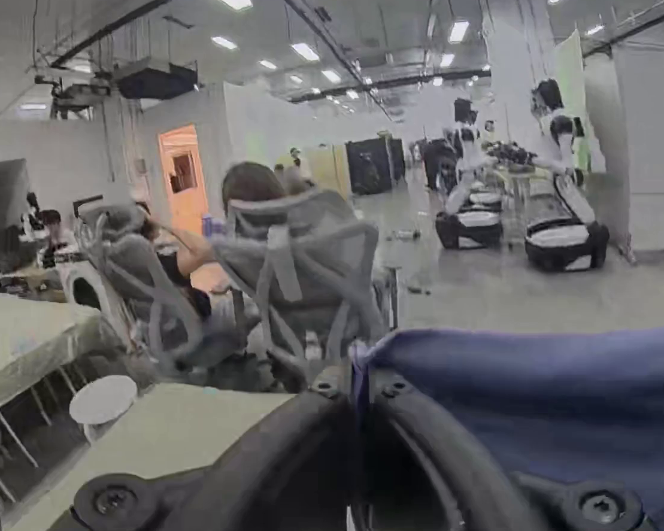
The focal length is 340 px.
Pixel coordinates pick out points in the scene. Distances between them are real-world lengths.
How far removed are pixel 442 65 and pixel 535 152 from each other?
213.40 inches

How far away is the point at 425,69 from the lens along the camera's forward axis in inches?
250.93

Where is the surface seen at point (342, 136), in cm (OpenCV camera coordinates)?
(21.6, -284.1, 711.6)

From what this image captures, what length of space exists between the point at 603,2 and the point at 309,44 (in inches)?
250.82

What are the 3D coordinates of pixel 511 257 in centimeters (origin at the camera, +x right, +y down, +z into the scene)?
(166.3, -4.0, 288.7)

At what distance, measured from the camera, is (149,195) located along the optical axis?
681.1 centimetres

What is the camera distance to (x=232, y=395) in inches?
40.64

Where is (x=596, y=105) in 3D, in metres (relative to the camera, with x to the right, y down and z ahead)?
(2.491, -1.444, 2.304)

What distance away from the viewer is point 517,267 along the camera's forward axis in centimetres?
264.1

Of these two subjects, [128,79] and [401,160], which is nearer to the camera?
[128,79]

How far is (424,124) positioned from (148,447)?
24.038 ft

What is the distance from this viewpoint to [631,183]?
1.98m

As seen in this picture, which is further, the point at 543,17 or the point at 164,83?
the point at 164,83

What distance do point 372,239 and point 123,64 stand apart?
7.38m

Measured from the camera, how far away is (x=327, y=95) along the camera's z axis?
6.90 meters

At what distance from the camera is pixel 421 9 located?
18.797 feet

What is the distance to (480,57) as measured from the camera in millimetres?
5881

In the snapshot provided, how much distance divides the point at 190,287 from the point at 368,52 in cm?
717.8

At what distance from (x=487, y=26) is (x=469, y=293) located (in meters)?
4.62

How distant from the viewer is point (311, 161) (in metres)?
7.12

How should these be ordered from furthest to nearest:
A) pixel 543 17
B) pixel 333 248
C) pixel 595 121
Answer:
1. pixel 543 17
2. pixel 595 121
3. pixel 333 248

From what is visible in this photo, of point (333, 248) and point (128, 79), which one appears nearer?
point (333, 248)

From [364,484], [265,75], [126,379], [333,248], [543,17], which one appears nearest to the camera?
[364,484]
